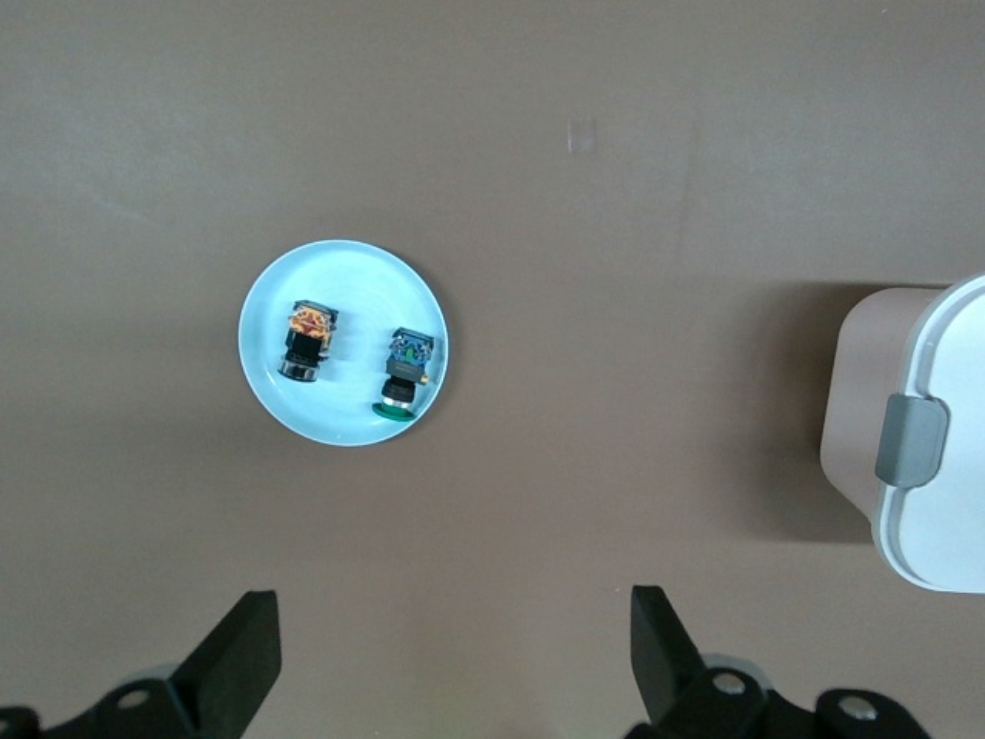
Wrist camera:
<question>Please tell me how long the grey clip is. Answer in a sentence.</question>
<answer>Judging from the image, the grey clip is about 6.5 centimeters long.</answer>
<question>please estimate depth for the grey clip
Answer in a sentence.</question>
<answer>Judging by eye, the grey clip is 40.8 centimeters from the camera.</answer>
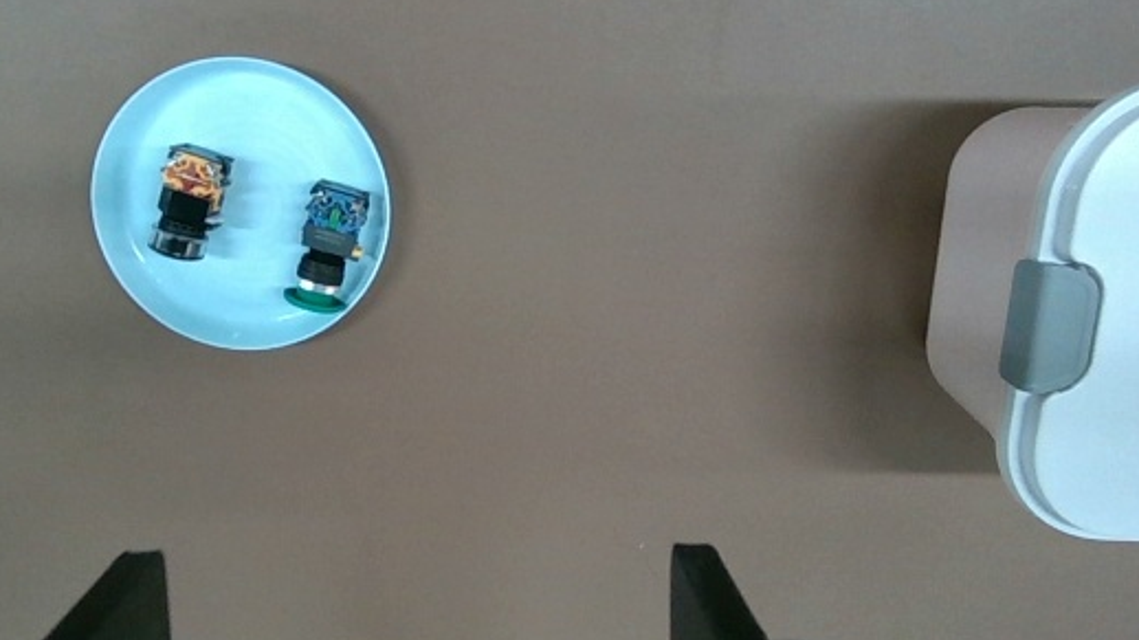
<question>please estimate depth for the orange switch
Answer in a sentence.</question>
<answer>Judging by eye, the orange switch is 51.5 centimeters from the camera.</answer>
